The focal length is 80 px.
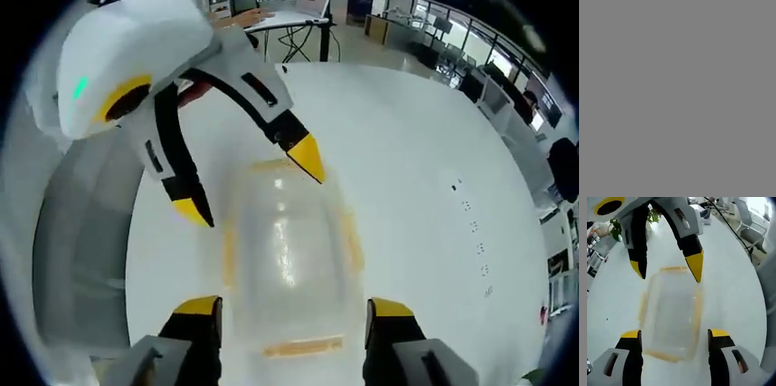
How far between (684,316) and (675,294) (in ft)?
0.219

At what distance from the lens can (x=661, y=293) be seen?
9.38 inches

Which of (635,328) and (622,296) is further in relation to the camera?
(622,296)

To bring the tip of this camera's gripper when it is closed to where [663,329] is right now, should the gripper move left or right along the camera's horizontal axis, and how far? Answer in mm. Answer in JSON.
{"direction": "left", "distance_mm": 32}

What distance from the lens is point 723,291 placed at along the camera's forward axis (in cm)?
20.3

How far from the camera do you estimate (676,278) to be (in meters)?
0.249

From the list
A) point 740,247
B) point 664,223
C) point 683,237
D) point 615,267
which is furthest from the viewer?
point 664,223

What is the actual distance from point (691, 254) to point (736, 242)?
352mm

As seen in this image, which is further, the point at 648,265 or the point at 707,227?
the point at 707,227

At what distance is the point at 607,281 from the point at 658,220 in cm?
56.1

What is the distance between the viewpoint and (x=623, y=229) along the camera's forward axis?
0.253 ft

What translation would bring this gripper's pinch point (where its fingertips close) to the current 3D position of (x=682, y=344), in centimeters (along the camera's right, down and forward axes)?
(1.7, 7.5, 4.7)

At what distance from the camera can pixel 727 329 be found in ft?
0.536

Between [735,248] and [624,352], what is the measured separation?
41.4 centimetres

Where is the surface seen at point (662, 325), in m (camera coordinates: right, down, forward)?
(-0.048, 0.088, 0.199)

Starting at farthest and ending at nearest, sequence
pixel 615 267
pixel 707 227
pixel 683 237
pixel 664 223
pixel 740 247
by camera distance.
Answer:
pixel 664 223, pixel 615 267, pixel 707 227, pixel 740 247, pixel 683 237

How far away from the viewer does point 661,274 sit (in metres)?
0.268

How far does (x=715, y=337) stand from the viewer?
8.1 centimetres

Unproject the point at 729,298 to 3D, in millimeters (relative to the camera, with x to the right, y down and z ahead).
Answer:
(127, 17, 193)

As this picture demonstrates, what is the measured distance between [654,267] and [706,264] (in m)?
0.186

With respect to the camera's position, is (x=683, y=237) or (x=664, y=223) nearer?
(x=683, y=237)

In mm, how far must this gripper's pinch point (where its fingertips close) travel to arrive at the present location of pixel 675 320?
78

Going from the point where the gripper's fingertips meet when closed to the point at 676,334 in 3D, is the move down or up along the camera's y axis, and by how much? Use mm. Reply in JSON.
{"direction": "down", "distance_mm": 52}

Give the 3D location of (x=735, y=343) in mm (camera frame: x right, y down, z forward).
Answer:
(136, 124, 142)

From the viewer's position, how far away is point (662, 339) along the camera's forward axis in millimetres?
183

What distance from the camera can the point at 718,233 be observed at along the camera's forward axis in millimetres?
313

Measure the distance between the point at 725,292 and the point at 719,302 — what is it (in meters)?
0.033
